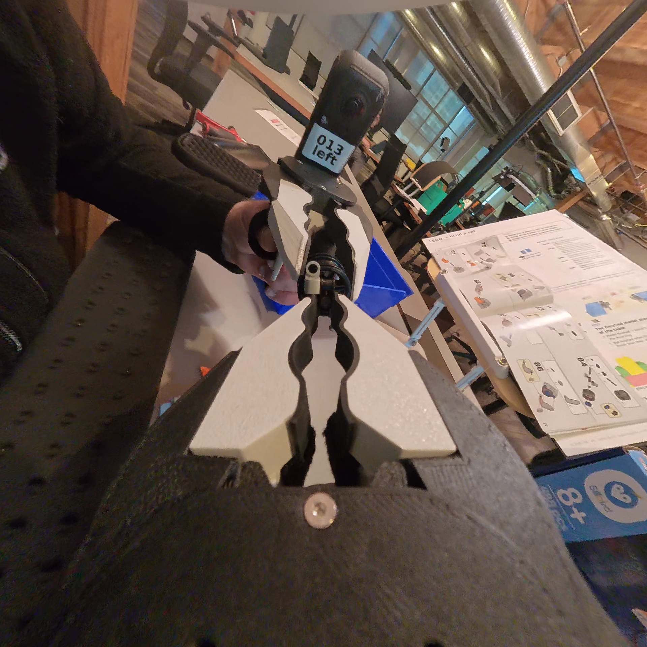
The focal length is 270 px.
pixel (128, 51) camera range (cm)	51
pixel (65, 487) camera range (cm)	18
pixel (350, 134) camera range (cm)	23
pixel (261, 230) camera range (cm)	22
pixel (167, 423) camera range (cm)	7
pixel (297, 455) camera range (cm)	30
